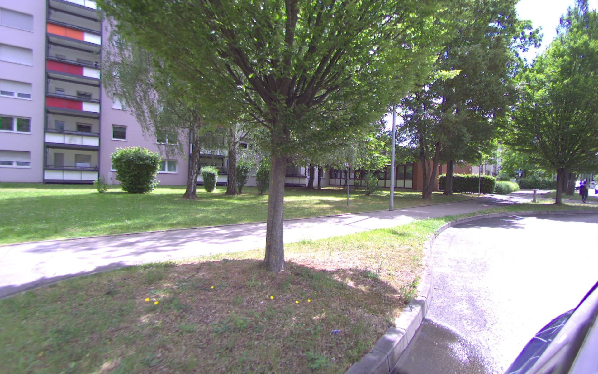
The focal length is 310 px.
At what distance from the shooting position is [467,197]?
2272cm

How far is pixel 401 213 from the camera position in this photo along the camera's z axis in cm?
1242

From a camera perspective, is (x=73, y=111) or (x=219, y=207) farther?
(x=73, y=111)

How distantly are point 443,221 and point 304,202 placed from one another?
23.9 ft

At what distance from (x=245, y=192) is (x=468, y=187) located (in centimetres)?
2066

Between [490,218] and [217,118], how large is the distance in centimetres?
1251

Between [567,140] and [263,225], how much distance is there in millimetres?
17550

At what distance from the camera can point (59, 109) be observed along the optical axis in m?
24.7

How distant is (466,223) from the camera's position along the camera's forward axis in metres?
11.3

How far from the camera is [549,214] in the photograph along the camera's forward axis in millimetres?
14026

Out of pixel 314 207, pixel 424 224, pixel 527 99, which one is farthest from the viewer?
pixel 527 99

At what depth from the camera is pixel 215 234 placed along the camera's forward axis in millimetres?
7499

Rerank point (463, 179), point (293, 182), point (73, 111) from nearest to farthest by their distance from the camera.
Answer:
point (73, 111)
point (463, 179)
point (293, 182)

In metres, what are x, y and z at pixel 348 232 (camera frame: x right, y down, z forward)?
(1.42, 1.25, 8.11)

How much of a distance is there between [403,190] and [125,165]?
2378 centimetres

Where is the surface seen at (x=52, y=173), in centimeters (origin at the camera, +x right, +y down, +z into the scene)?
(-1930, -73, 2458)

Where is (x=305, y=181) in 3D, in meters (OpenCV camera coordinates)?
(1.23, -0.26, 37.37)

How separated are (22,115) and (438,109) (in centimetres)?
3161

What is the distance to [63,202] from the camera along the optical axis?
13.3 m

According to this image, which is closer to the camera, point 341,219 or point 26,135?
point 341,219

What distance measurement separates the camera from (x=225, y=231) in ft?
25.7

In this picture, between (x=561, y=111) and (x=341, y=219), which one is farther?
(x=561, y=111)

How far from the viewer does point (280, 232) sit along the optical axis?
7974 mm
